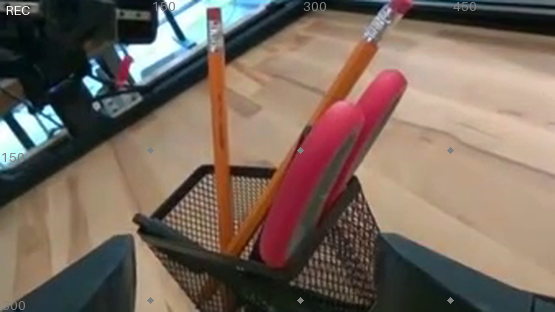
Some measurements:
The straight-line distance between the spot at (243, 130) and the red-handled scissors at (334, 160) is 380 mm.
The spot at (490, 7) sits 510 mm from the camera.
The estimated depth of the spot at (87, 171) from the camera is 658 mm.
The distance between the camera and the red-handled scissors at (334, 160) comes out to 183 mm.
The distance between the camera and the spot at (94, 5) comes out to 517 mm.
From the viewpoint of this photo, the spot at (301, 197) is 184 mm away.
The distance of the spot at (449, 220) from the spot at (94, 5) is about 387 mm.
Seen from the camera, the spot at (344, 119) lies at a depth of 184 mm.
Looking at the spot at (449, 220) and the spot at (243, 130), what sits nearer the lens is the spot at (449, 220).
